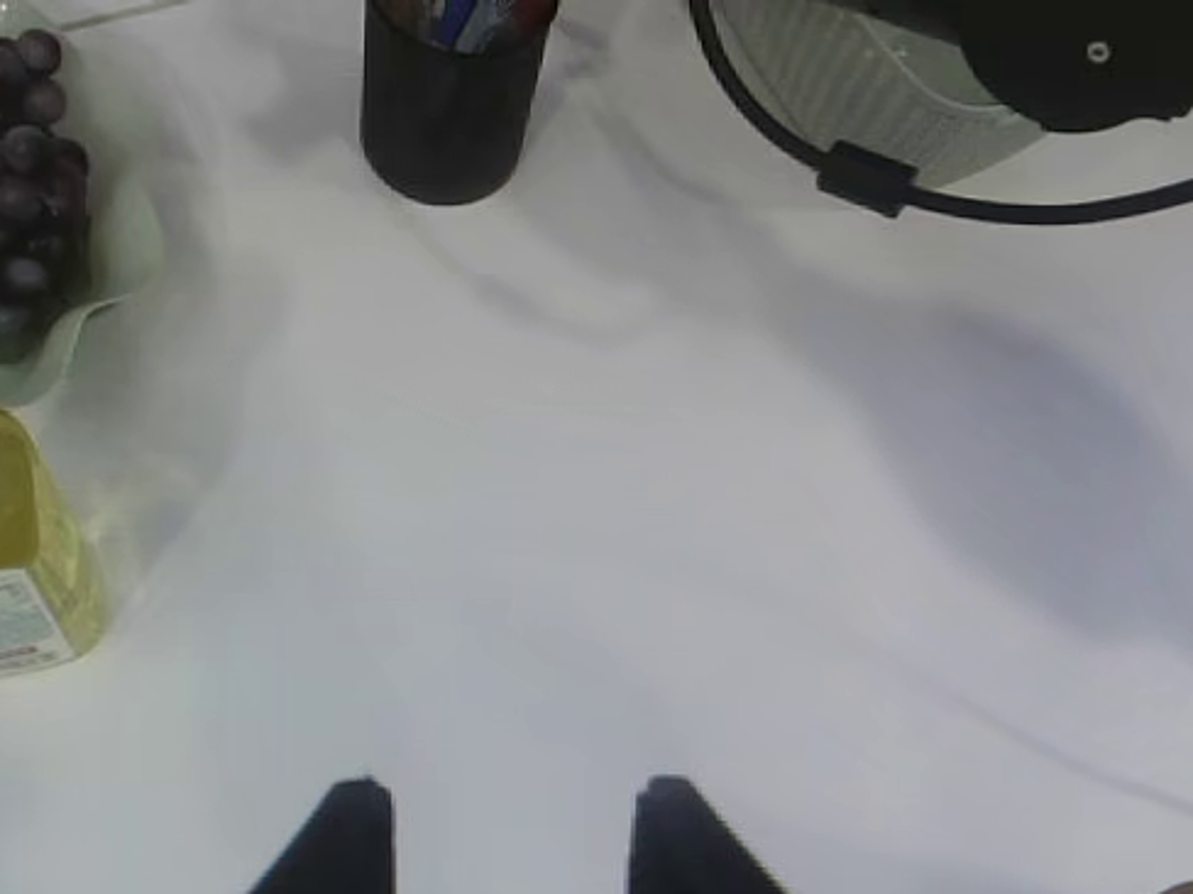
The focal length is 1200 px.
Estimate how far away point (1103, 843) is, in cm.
52.6
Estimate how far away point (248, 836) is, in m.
0.478
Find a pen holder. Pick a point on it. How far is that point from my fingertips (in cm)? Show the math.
Where the fingertips would meet: pixel (516, 862), depth ≈ 12.0 cm
Pen holder: pixel (446, 116), depth ≈ 52.7 cm
Forward = object depth − fingertip depth = 52.7 − 12.0 = 40.7 cm
Right of the fingertips ≈ -2.3 cm
Down from the fingertips ≈ -21.9 cm
Distance = √(forward² + right² + down²) = √(40.7² + (-2.3)² + (-21.9)²) = 46.3 cm
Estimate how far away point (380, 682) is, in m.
0.505
